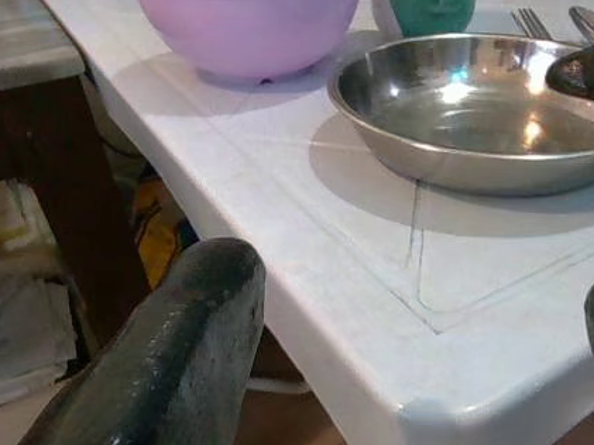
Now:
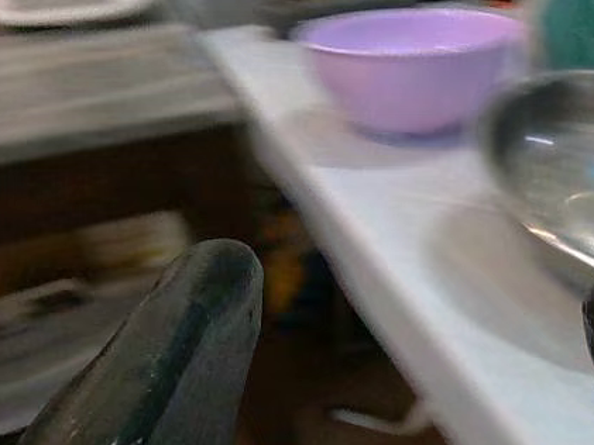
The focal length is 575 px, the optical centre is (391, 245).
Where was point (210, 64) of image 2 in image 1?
[45, 12]
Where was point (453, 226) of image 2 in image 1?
[304, 163]
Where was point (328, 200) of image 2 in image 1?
[175, 148]
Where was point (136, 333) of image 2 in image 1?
on the gripper
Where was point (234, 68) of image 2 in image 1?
[75, 18]
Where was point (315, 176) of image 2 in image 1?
[162, 125]
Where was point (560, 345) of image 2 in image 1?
[402, 265]
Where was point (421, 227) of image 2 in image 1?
[270, 167]
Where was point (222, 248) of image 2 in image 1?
on the gripper
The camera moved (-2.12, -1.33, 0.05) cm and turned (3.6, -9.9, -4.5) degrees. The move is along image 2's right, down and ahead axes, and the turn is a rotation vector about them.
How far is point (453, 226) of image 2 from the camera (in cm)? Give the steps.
In image 1: (304, 163)
Lens distortion: small
With the camera's turn undone = (304, 163) rotated by (-3.6, 9.9, 4.5) degrees = (409, 198)
Parallax in x = 409 - 453 = -44 px
Pixels from centre = 409 - 391 = 18 px
Depth = (focal length * move right - pixels from centre * move ahead) / parallax = (575 * (-2.12) - 18 * 0.05) / (-44) = (-1219 - 0.9) / (-44) = -1219.9 / (-44) = 27.7 cm
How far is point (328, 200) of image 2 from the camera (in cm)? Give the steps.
In image 1: (175, 148)
Lens distortion: small
With the camera's turn undone = (175, 148) rotated by (-3.6, 9.9, 4.5) degrees = (290, 177)
Parallax in x = 290 - 328 = -38 px
Pixels from centre = 290 - 391 = -101 px
Depth = (focal length * move right - pixels from centre * move ahead) / parallax = (575 * (-2.12) - (-101) * 0.05) / (-38) = (-1219 - (-5.05)) / (-38) = -1213.95 / (-38) = 31.9 cm
